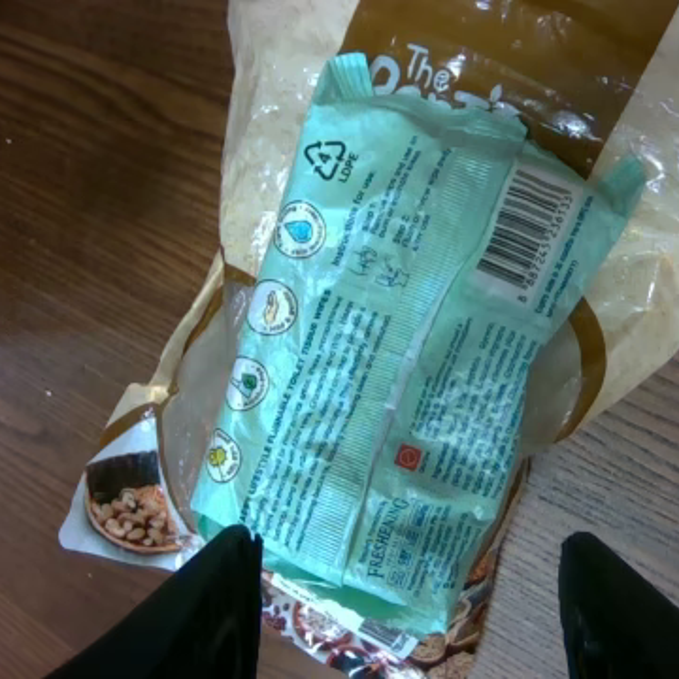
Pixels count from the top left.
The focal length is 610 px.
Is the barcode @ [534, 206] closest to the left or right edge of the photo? right
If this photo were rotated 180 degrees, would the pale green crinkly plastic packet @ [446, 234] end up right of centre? no
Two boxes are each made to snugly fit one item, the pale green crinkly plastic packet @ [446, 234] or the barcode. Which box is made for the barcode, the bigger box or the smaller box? the smaller box
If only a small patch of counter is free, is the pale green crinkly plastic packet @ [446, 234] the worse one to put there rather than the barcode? yes
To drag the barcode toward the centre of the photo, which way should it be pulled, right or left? left
